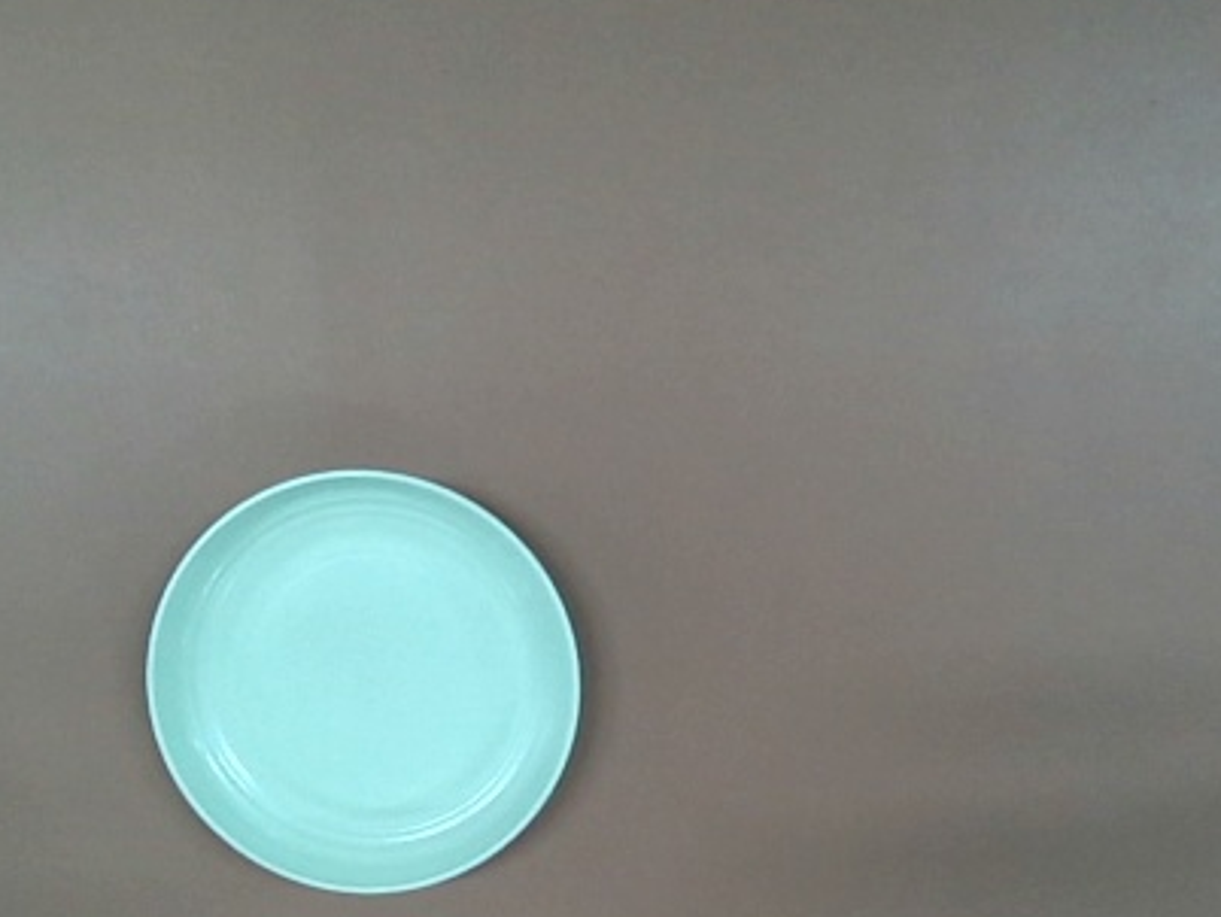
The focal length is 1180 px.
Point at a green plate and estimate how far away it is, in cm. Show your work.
Location: (362, 681)
Endpoints: (147, 683), (581, 683)
Apparent size = 581 − 147 = 434 px
Physical size ≈ 20.0 cm
Depth = focal length × physical size ÷ apparent size = 1180 × 20.0 ÷ 434 = 54.4 cm
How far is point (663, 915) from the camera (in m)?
0.58
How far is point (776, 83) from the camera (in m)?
0.52
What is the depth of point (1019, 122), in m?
0.52
